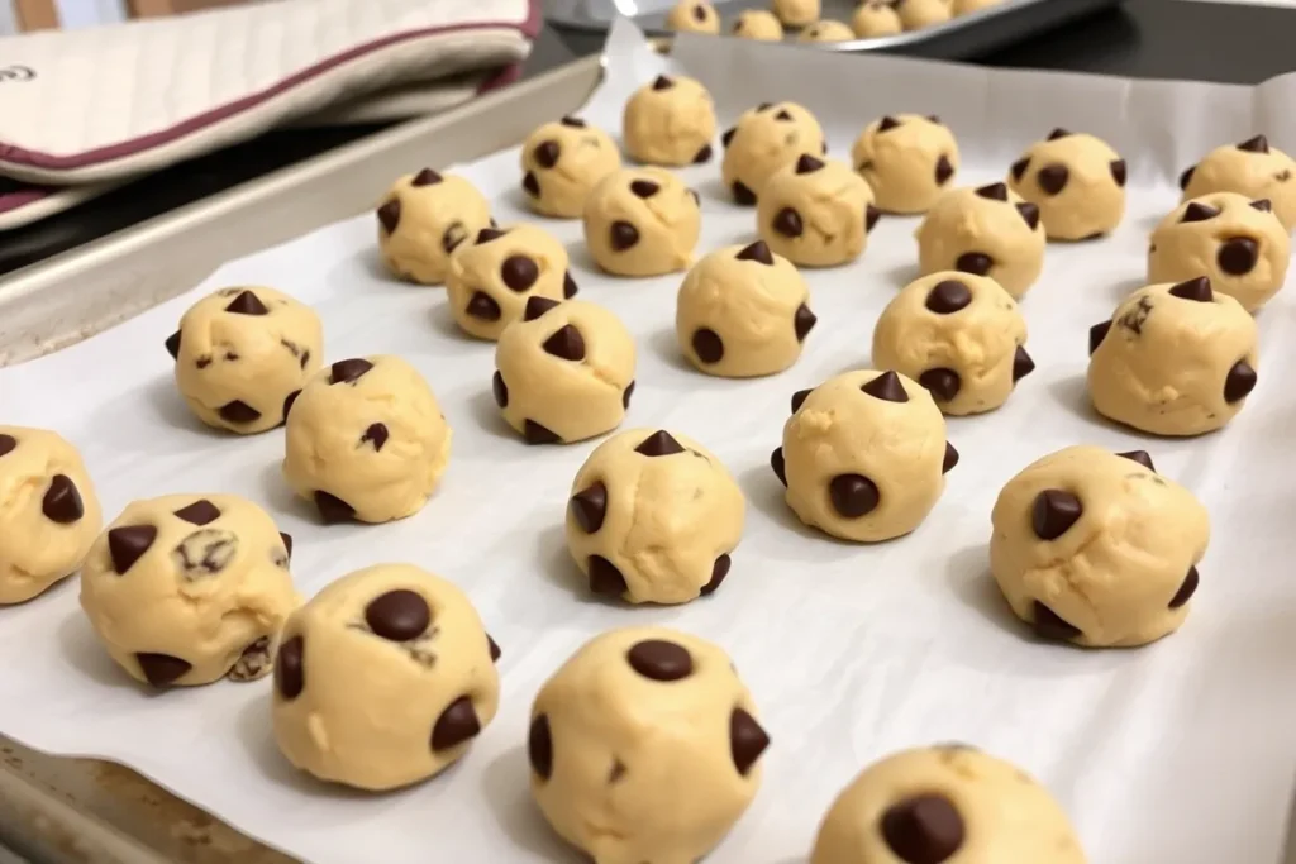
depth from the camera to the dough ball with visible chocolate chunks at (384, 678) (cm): 28.3
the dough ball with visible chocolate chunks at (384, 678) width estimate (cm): 3.9
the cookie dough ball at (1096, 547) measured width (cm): 3.7
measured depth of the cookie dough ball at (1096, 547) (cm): 31.2
